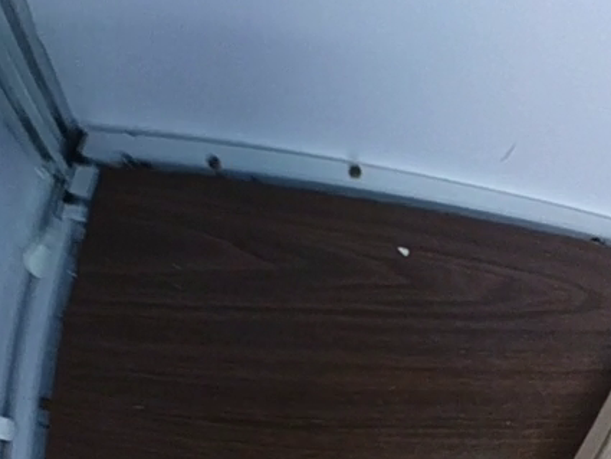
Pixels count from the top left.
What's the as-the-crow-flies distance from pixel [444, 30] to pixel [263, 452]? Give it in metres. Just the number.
0.234
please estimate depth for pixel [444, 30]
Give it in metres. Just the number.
0.217
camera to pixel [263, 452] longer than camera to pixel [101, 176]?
No.
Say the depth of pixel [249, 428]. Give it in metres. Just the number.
0.241
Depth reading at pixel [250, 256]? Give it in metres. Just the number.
0.278
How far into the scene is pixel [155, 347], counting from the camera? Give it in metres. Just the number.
0.250
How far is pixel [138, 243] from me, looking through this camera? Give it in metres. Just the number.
0.271
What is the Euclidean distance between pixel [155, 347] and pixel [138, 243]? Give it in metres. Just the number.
0.061
